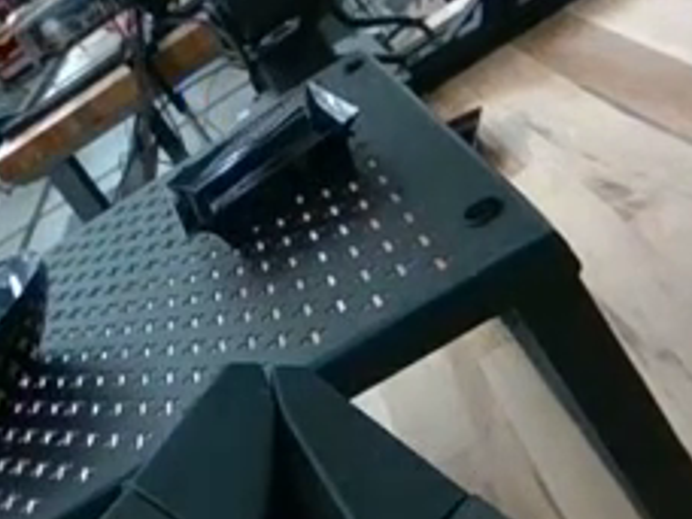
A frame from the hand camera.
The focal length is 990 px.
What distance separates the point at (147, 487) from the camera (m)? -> approximately 0.072 m
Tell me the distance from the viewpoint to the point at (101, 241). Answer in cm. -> approximately 38.4 cm
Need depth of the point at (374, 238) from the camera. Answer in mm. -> approximately 264 mm
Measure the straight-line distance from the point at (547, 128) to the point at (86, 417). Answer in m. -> approximately 0.405 m
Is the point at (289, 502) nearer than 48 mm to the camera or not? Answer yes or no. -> no
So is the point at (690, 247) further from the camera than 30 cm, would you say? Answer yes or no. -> yes
